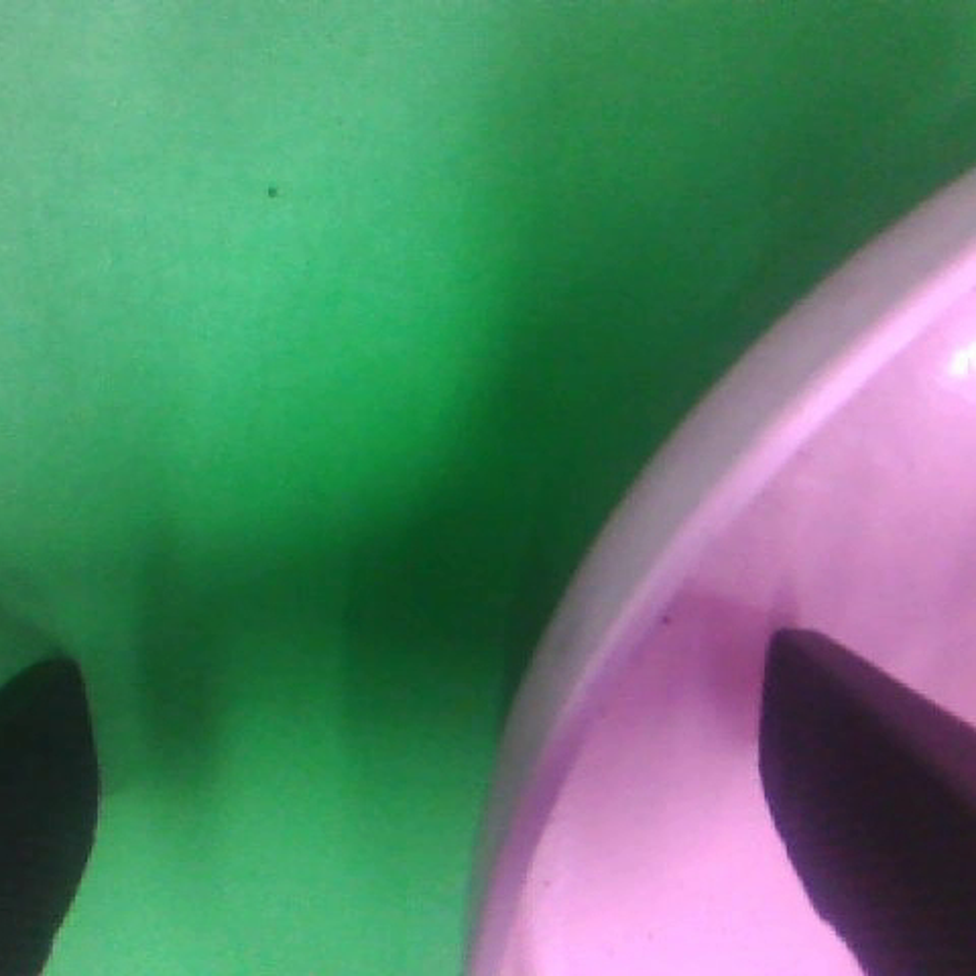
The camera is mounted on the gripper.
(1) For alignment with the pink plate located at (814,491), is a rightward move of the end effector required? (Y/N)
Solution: Y.
